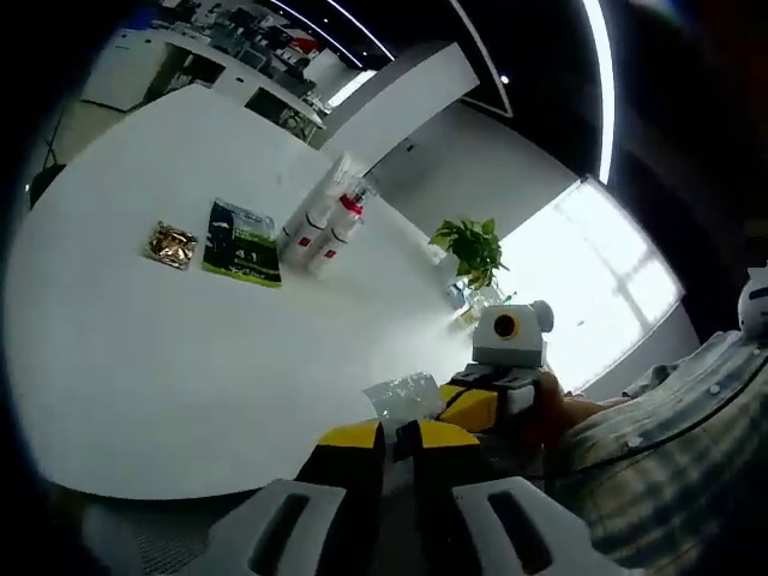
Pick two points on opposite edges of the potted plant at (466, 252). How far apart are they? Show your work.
Physical size ≈ 33.4 cm
Edges: (459, 222), (476, 288)
Size in the image = √((476 − 459)² + (288 − 222)²) = 68 px
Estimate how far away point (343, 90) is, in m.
3.948
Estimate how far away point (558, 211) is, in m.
2.176
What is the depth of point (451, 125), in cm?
292.4
